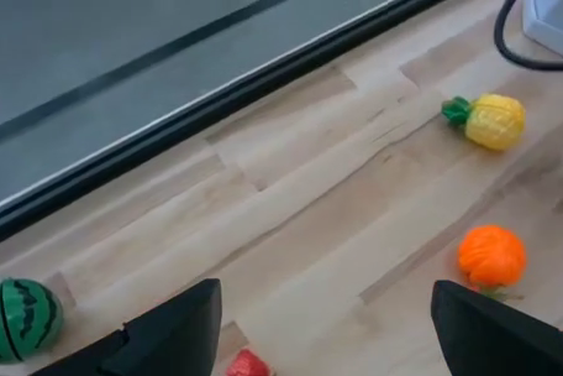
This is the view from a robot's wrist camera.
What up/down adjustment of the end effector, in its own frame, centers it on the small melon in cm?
Down by 9.9cm.
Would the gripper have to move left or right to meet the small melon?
Left.
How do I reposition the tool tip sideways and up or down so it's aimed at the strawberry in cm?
Left by 4.2cm / down by 14.1cm.
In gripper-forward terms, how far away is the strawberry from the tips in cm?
14.0cm.
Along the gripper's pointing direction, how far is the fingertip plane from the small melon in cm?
14.1cm.
